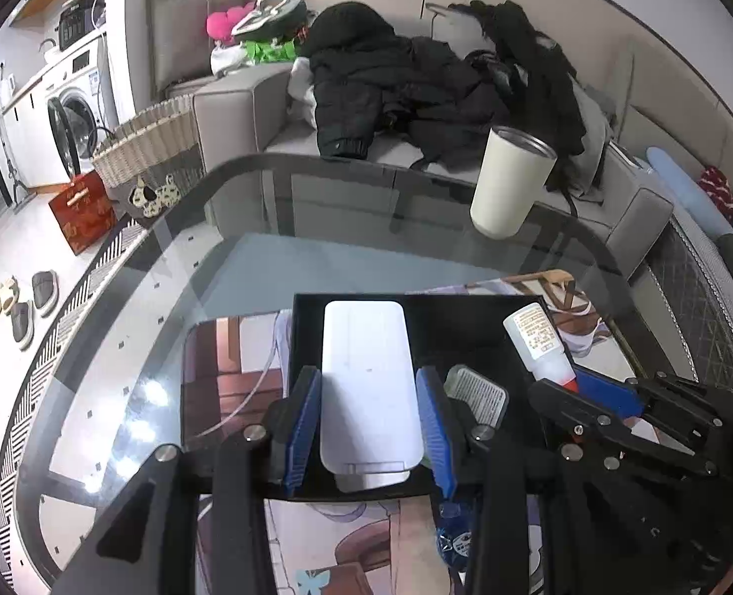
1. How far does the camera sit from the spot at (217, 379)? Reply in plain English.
Estimated at 0.216 m.
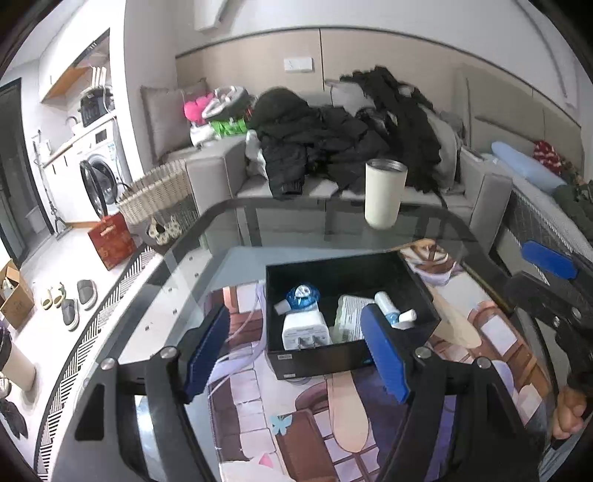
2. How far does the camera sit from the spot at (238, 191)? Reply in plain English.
Estimated at 0.905 m.
